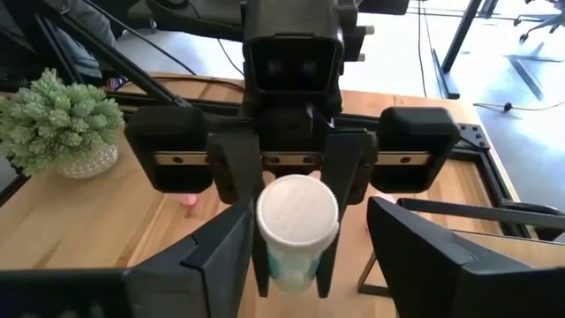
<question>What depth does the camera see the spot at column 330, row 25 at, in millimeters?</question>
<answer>138 mm</answer>
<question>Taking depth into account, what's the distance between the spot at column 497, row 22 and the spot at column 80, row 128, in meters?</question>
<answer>3.776 m</answer>
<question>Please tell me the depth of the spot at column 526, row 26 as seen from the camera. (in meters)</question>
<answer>2.794 m</answer>
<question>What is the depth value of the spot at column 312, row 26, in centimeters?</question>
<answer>13.6 cm</answer>
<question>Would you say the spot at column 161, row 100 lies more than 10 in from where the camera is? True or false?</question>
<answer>True</answer>
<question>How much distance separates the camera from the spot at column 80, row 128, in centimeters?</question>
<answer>38.0 cm</answer>
